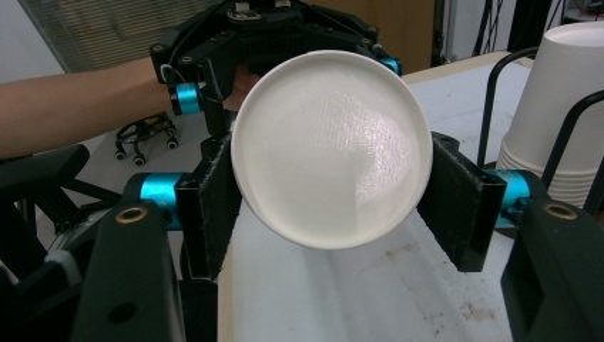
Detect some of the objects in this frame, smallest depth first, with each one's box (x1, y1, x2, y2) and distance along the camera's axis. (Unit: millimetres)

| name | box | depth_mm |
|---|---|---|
| black metal wire rack | [477, 47, 604, 217] | 184 |
| stack of paper cups | [497, 21, 604, 207] | 196 |
| black office chair | [0, 144, 121, 279] | 402 |

